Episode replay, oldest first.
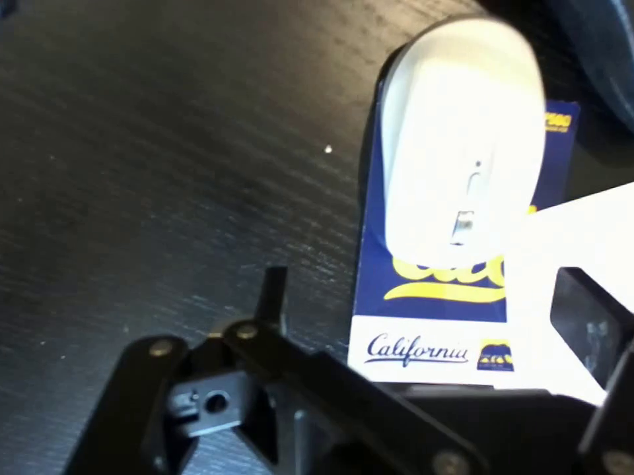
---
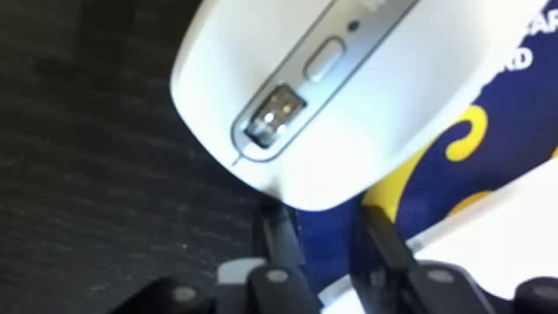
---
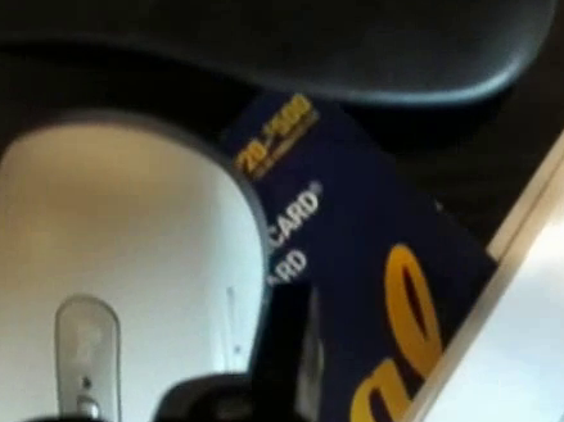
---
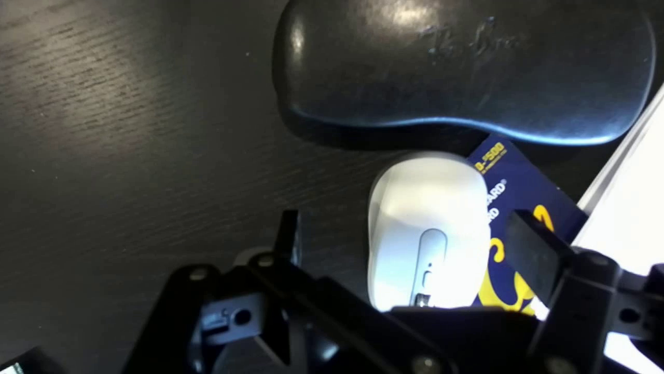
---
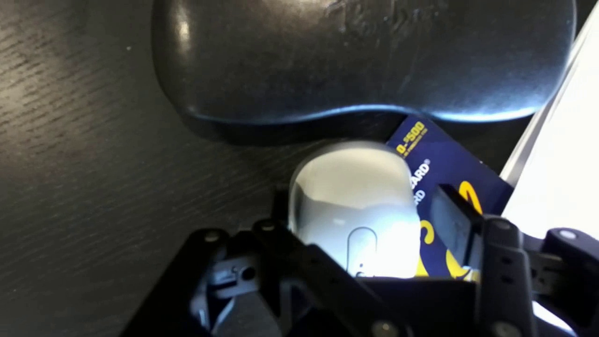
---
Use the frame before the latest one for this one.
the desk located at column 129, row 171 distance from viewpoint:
0.222 m
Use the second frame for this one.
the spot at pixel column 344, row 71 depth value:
0.139 m
